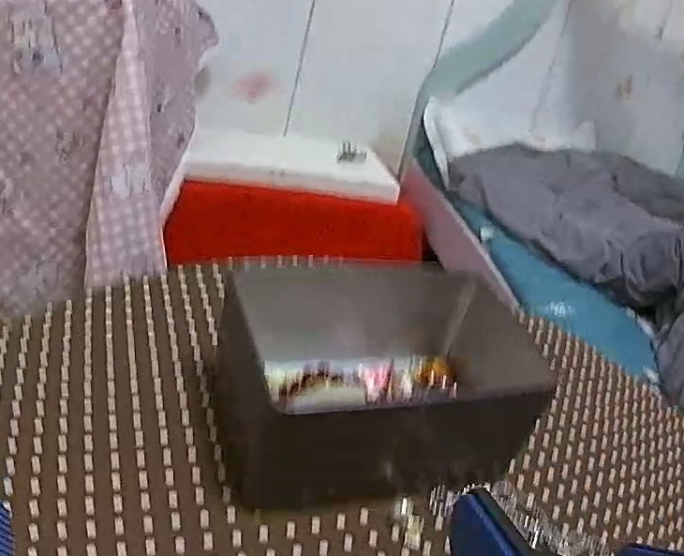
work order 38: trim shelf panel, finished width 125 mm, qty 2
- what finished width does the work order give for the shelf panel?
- 125 mm
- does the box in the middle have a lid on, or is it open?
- it's open at the top.
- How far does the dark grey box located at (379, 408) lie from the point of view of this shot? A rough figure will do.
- 21 centimetres
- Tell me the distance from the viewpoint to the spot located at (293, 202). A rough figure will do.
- 143 centimetres
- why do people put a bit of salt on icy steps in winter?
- salt lowers the freezing point of water, so the ice melts and the steps get less slippery.
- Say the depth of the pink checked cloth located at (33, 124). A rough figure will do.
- 82 centimetres
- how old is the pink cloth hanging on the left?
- can't tell that from a photo
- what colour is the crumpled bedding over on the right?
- it's grey.
